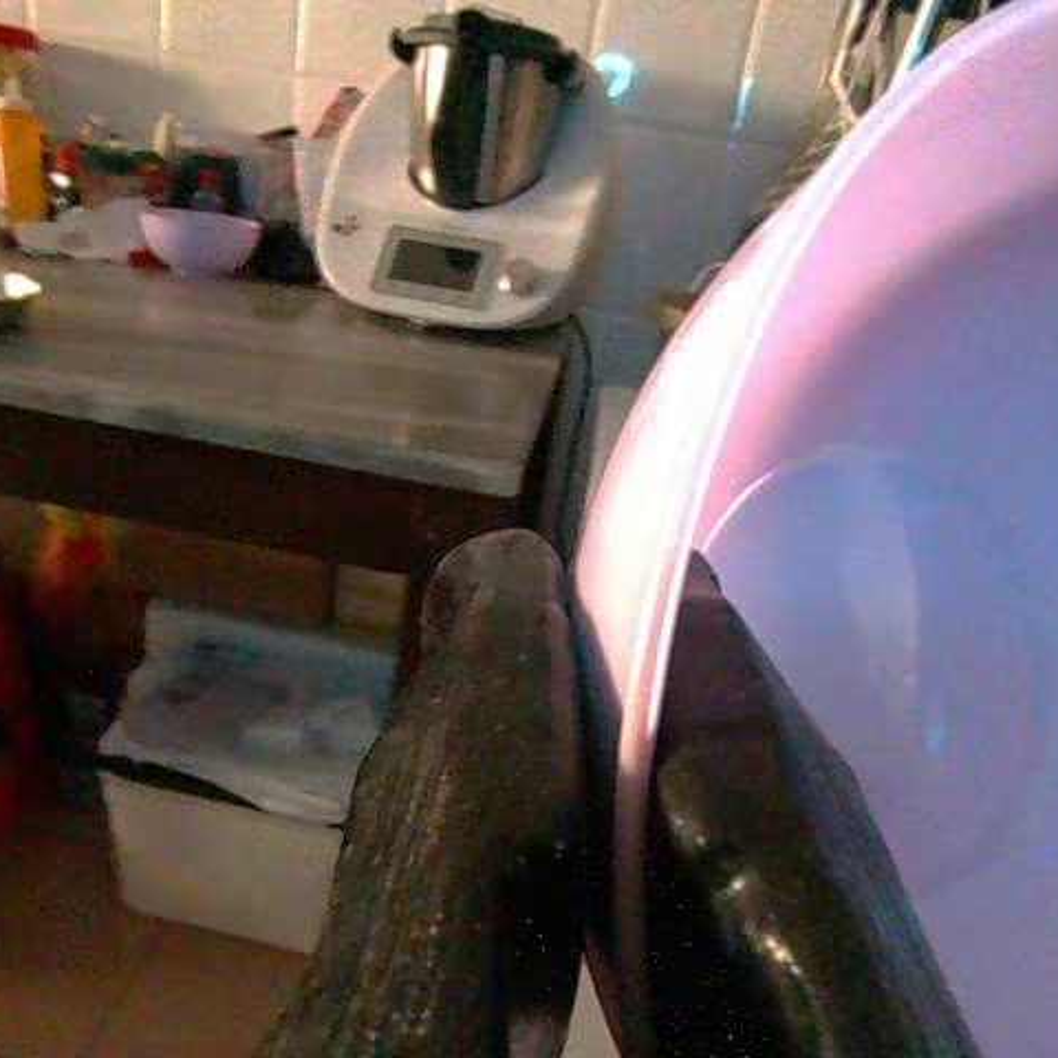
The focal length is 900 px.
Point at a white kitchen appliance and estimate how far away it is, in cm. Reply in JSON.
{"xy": [492, 263], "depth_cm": 90.1}
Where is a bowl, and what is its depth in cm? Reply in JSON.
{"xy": [199, 243], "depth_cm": 101.4}
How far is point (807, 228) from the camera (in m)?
0.07
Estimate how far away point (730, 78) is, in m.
1.07
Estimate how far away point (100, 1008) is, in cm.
94.4
